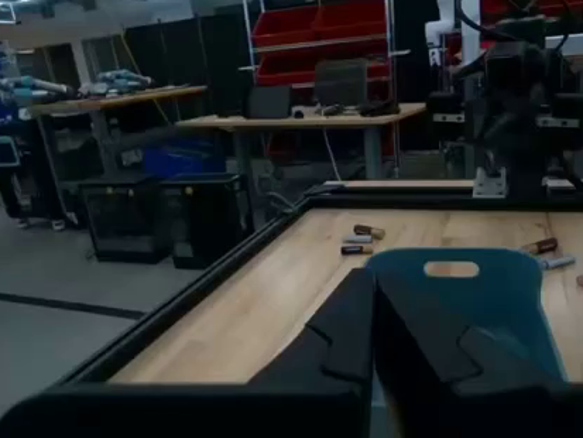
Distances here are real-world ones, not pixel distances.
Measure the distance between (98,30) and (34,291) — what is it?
139.10 inches

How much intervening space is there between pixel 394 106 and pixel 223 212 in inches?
48.23

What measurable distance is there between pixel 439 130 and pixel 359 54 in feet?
11.183

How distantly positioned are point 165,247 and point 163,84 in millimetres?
2332

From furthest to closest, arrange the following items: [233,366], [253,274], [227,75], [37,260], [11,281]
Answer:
[227,75] > [37,260] > [11,281] > [253,274] > [233,366]

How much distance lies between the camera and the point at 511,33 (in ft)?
1.801

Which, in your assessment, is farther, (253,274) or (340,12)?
(340,12)

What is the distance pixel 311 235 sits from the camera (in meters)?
0.701

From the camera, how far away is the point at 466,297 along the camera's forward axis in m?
0.400

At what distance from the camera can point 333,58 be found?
380.6 cm

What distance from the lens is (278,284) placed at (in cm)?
55.3

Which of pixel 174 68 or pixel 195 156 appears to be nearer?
pixel 195 156

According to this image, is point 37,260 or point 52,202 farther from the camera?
point 52,202

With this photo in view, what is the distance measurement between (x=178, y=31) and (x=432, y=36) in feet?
9.287

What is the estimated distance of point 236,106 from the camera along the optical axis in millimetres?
4270

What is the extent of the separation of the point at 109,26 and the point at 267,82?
2.342 meters

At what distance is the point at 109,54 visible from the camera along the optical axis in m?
5.098

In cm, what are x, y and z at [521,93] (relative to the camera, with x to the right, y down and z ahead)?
(27.4, -14.9, 51.9)

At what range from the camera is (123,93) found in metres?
4.013

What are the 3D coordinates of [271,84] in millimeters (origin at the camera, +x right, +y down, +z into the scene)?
(-161, -1157, 3926)

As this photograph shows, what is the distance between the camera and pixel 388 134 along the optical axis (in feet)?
12.498

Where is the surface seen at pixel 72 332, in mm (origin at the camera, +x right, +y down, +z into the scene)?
(-1023, 534, 2241)

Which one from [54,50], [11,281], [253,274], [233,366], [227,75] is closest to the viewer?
[233,366]
